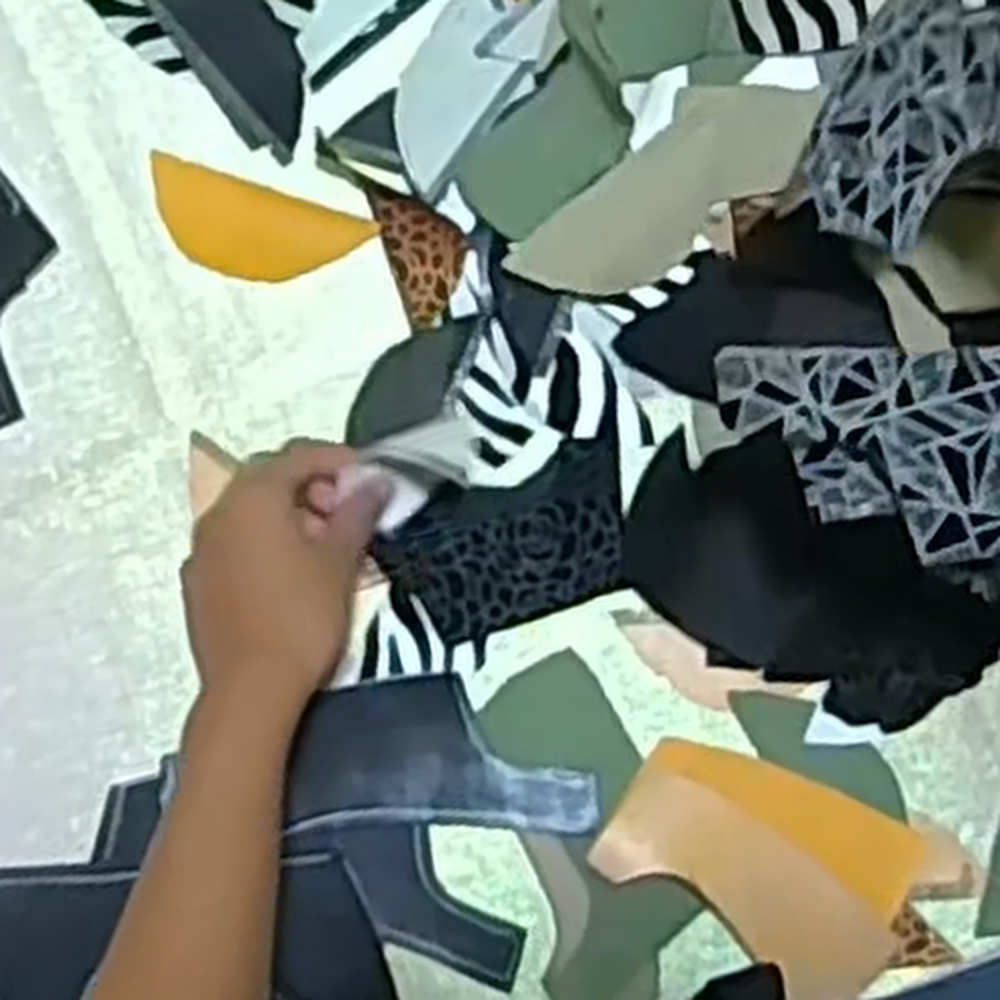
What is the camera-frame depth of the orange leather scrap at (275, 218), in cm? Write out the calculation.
Edges: (150, 171), (373, 241)
True size across the line of sight: about 10.5 cm
Size in pixels = sqrt((373 - 150)^2 + (241 - 171)^2) = 234 px
Focal length: about 1590 px
Distance = focal length * true size / size in pixels = 1590 * 10.5 / 234 = 71.3 cm
